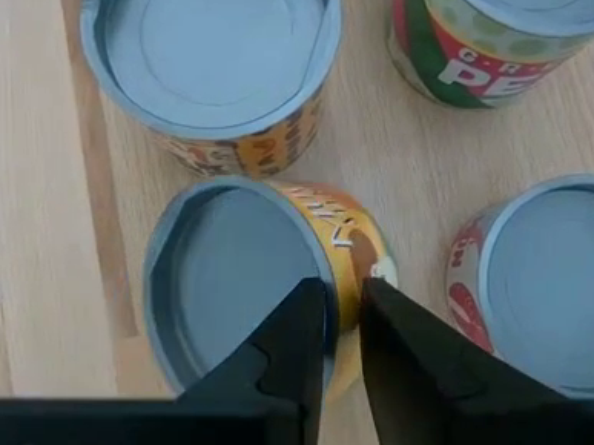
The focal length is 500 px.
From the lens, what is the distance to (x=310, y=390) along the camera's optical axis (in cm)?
7.2

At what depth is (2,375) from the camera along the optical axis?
20.7cm

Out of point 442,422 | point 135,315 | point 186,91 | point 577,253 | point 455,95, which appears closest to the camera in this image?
point 442,422

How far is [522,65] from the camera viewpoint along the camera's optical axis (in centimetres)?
15.0

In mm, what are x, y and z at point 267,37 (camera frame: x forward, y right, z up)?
(130, -8, 49)

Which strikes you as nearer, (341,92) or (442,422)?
(442,422)

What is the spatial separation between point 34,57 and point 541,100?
0.222 metres

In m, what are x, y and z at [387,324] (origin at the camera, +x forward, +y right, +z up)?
(0.083, 0.015, -0.017)

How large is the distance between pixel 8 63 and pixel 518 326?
0.777 ft

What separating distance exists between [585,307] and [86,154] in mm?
202

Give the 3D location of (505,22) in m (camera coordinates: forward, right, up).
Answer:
(0.130, 0.055, 0.053)

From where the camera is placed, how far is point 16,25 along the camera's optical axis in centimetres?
22.7

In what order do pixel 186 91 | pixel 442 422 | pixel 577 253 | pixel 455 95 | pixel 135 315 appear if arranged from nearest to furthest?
pixel 442 422 < pixel 186 91 < pixel 577 253 < pixel 455 95 < pixel 135 315

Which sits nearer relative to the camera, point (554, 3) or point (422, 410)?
point (422, 410)

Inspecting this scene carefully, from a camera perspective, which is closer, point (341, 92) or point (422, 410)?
point (422, 410)

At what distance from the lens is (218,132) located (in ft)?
0.412

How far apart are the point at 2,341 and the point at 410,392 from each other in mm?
198

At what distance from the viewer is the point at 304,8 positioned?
13.1 centimetres

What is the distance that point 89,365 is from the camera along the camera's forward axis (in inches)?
8.20

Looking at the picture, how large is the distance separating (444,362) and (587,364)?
106 mm

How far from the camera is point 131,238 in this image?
21.5 cm

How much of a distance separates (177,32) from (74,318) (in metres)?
0.137

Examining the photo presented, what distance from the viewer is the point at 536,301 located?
5.93 inches
